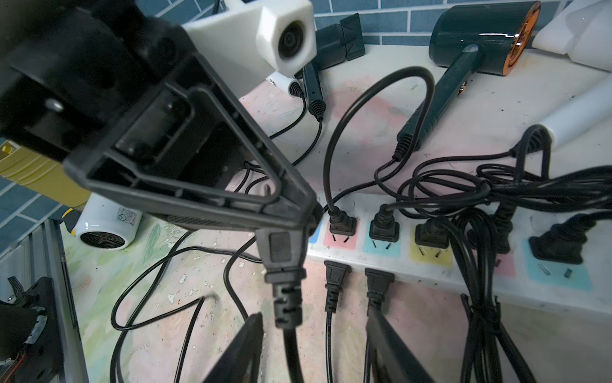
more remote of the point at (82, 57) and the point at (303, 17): point at (303, 17)
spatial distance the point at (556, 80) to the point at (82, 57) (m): 0.467
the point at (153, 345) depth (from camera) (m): 0.259
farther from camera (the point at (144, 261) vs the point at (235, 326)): point at (144, 261)
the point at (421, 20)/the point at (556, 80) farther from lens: point at (421, 20)
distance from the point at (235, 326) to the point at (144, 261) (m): 0.206
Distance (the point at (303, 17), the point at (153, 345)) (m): 0.346
